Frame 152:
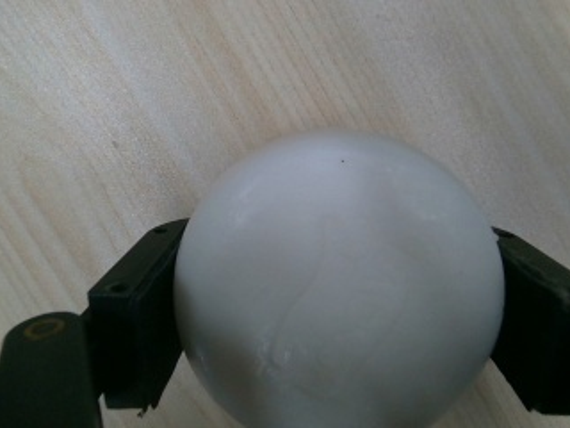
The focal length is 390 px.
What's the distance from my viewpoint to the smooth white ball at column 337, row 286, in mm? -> 66 mm
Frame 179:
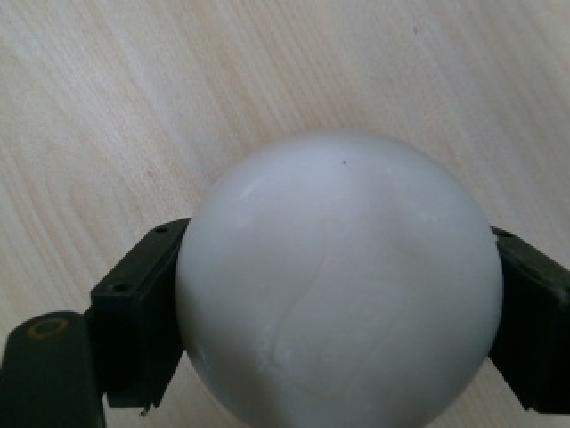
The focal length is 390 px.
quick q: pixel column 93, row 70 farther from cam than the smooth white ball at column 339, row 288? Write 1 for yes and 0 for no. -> 1
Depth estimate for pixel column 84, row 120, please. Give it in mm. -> 123 mm
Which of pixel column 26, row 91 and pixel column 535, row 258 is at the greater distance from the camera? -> pixel column 26, row 91
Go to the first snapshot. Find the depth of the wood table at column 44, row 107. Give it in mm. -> 102 mm
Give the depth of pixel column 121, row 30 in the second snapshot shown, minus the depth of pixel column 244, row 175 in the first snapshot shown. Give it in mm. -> 48 mm
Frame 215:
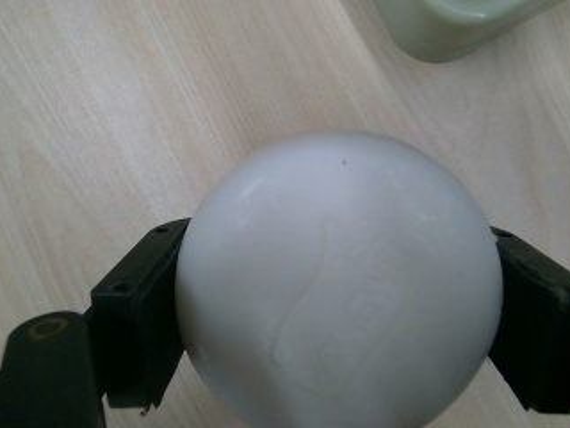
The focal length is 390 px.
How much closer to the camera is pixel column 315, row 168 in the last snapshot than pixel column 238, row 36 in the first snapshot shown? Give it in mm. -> 29 mm
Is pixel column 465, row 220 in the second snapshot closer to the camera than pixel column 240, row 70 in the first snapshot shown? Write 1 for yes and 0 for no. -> 1
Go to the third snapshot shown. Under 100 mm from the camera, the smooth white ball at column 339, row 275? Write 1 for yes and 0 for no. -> 1
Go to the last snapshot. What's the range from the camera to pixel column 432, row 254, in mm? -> 69 mm
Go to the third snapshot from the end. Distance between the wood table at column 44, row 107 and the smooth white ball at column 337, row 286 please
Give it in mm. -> 90 mm
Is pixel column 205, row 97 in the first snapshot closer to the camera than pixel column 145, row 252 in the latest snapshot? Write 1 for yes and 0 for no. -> 0
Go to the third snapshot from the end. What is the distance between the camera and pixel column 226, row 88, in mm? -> 100 mm
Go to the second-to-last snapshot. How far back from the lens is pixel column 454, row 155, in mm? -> 121 mm
